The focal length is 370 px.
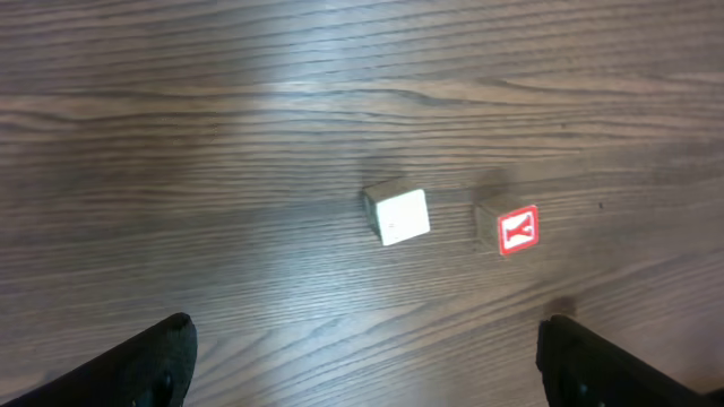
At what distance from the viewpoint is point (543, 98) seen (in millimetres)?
255

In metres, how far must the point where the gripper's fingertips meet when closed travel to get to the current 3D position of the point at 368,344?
0.202

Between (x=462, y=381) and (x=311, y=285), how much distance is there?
0.174 m

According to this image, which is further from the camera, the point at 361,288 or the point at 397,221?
the point at 361,288

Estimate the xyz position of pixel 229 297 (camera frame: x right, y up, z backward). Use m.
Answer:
(-0.089, -0.061, -0.241)

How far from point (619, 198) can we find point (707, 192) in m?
0.101

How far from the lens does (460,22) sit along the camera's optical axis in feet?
0.733

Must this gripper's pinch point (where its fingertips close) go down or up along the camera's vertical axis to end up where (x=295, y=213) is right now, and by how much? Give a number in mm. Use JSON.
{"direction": "up", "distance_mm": 28}

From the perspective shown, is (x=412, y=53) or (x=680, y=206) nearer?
(x=412, y=53)

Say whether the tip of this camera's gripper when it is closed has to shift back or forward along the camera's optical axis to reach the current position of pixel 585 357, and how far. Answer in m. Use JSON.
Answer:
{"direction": "back", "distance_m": 0.019}

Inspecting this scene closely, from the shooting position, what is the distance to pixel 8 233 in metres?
0.196

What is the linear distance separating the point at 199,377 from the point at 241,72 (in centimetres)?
20.5

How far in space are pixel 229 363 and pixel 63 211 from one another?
141 millimetres

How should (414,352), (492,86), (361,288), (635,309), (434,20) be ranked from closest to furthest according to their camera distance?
(434,20)
(492,86)
(361,288)
(414,352)
(635,309)

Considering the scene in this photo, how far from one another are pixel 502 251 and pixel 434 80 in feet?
0.400

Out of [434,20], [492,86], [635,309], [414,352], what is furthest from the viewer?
[635,309]

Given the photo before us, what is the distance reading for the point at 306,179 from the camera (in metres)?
0.230

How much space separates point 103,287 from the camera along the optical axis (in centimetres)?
21.8

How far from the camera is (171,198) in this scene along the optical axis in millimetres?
212

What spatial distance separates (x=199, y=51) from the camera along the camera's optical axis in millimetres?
193

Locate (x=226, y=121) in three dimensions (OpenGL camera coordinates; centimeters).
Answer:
(-7.7, 4.7, -20.7)

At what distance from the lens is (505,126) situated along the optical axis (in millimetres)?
254

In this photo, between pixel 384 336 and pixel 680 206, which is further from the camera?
pixel 680 206

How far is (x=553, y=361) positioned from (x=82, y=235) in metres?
0.237

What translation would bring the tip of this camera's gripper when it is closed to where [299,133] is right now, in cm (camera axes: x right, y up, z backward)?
(-3.8, 7.6, -12.4)

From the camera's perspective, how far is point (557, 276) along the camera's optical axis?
1.029 feet

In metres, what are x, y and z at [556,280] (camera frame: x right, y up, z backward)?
(0.166, -0.066, -0.315)
